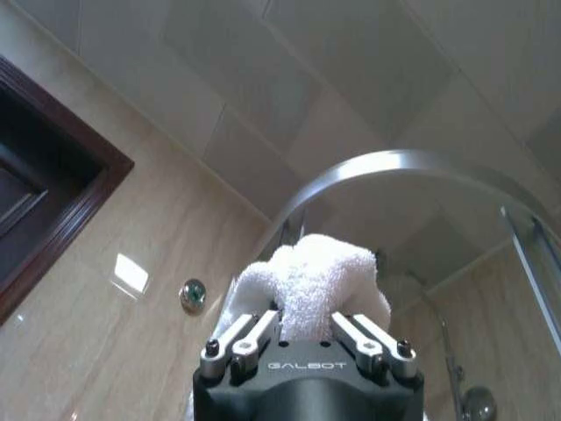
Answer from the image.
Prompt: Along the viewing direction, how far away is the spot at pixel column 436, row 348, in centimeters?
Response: Looks like 125.9cm.

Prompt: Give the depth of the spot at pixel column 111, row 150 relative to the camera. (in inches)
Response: 43.8in.

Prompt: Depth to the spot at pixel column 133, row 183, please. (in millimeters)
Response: Estimated at 1125mm.

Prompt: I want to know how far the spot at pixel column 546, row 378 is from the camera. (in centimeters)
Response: It's 90.0cm away.

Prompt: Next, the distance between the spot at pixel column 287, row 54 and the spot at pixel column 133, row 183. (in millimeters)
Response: They're about 702mm apart.

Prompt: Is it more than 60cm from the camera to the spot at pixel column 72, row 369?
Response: yes

